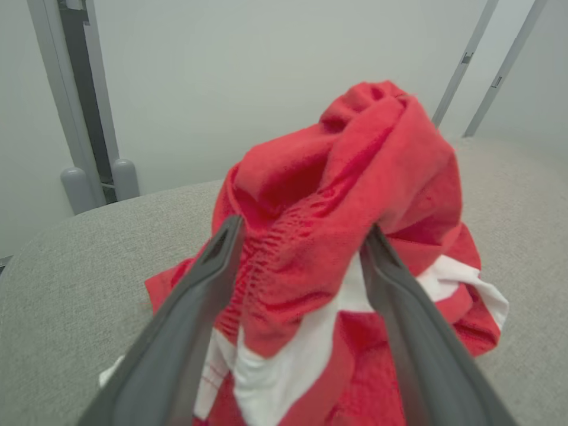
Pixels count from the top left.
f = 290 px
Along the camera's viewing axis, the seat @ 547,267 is 0.29m out.
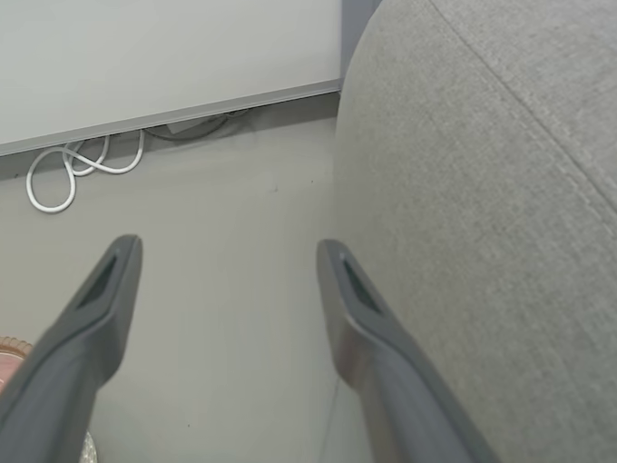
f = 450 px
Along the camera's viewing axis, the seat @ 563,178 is 0.16m out.
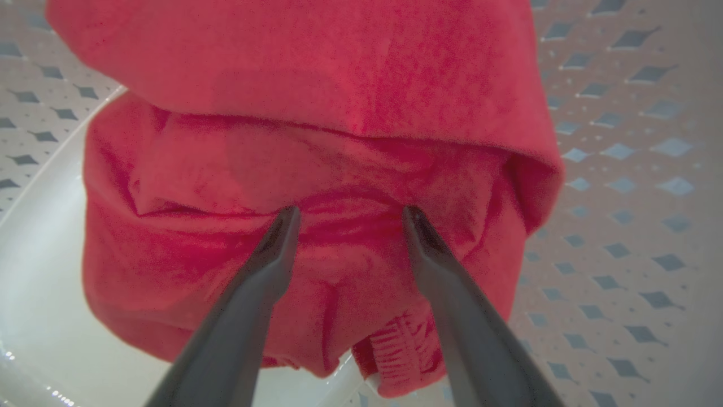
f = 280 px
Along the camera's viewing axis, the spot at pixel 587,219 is 0.10m out.
